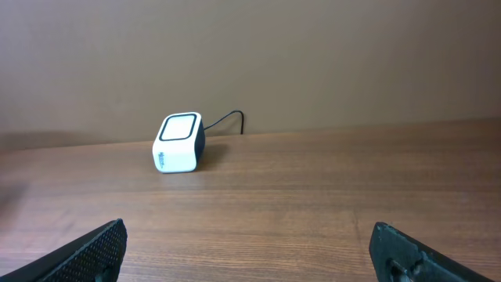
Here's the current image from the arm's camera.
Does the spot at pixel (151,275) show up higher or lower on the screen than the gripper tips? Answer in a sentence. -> The spot at pixel (151,275) is lower in the picture.
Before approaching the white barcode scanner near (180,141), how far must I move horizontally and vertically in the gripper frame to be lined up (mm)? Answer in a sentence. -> In the gripper's frame, pointing the fingers straight at the white barcode scanner near (180,141) calls for a shift of 137 millimeters to the left and 140 millimeters down.
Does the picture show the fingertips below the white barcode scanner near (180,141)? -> Yes.
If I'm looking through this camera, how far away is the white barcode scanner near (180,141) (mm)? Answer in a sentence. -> The camera is 504 millimeters from the white barcode scanner near (180,141).
